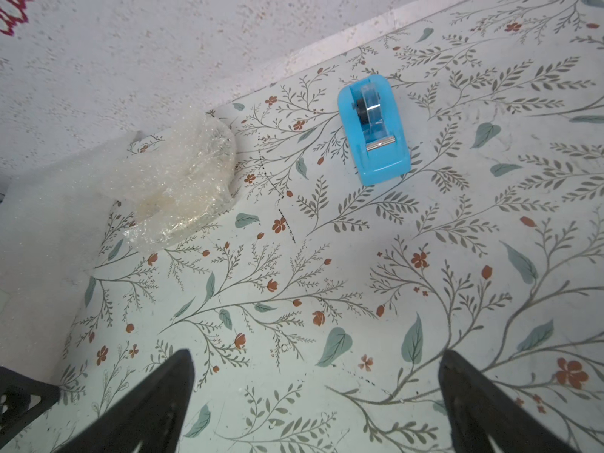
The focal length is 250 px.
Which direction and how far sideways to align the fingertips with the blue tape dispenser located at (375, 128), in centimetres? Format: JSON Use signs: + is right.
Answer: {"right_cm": 5.6}
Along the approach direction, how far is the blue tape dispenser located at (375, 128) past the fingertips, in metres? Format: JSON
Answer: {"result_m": 0.198}
